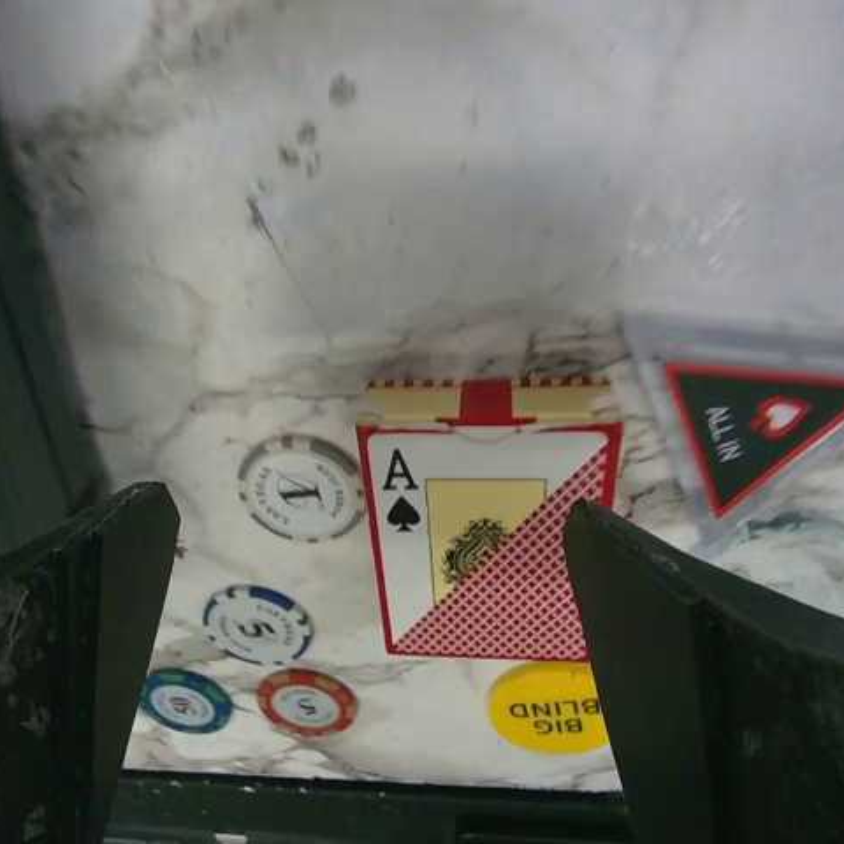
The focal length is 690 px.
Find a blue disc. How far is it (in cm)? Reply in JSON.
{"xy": [180, 698], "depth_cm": 28.1}
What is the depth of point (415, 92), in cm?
14.8
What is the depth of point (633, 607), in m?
0.106
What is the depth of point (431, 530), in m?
0.191
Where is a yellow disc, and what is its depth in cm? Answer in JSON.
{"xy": [544, 704], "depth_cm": 25.0}
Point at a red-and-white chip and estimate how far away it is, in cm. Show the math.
Location: (305, 702)
Endpoints: (260, 684), (352, 719)
Apparent size = √((352 - 260)² + (719 - 684)²) = 98 px
Physical size ≈ 3.9 cm
Distance = focal length · physical size / apparent size = 690 · 3.9 / 98 = 27.5 cm
